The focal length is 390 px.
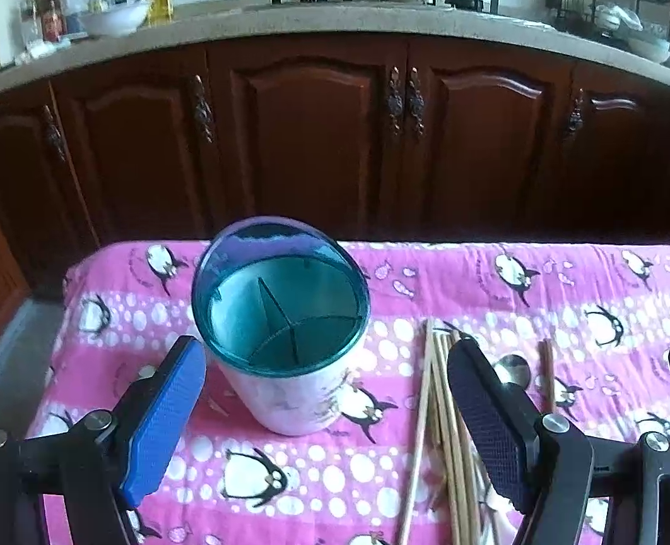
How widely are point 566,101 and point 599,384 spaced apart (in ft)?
2.229

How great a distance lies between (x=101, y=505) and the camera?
54 mm

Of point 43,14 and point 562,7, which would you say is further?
point 562,7

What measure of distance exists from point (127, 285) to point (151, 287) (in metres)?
0.031

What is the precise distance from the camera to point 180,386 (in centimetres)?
10.0

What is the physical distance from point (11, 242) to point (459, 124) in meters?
1.315

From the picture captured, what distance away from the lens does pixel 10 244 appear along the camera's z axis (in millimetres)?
912

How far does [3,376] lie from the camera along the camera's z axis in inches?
32.38

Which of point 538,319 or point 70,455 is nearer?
point 70,455

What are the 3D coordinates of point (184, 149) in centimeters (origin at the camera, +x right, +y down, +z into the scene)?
(-32.8, -26.5, 77.2)

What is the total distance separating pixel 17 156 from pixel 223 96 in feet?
1.984

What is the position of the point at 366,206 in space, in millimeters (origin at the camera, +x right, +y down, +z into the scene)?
(74, -150, 884)

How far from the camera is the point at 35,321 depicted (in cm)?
100.3

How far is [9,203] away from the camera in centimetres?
81.7

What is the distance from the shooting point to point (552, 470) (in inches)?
2.50

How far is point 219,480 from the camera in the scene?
0.263m

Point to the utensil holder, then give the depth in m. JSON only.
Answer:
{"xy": [282, 341], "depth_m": 0.258}
